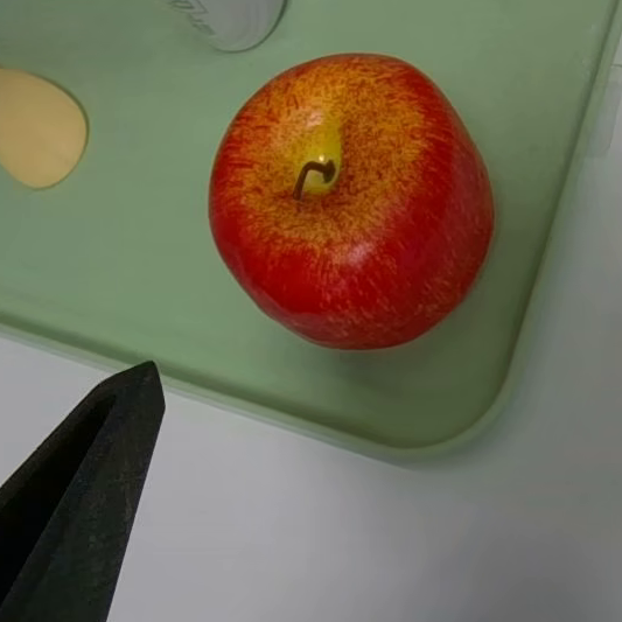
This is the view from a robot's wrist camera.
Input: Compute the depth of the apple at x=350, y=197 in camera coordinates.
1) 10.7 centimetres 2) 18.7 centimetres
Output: 2) 18.7 centimetres
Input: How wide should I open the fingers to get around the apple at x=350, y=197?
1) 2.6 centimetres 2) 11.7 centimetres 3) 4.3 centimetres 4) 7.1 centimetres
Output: 4) 7.1 centimetres
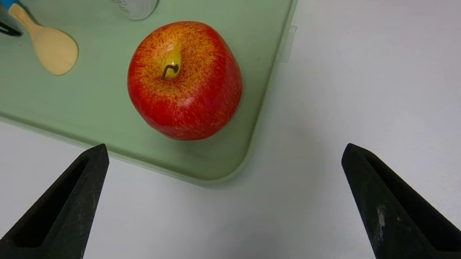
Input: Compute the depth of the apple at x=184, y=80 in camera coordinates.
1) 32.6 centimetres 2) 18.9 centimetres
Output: 2) 18.9 centimetres
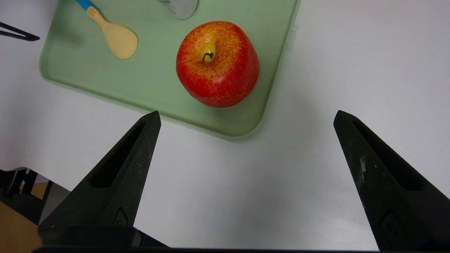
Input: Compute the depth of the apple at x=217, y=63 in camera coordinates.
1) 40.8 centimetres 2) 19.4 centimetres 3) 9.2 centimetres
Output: 2) 19.4 centimetres
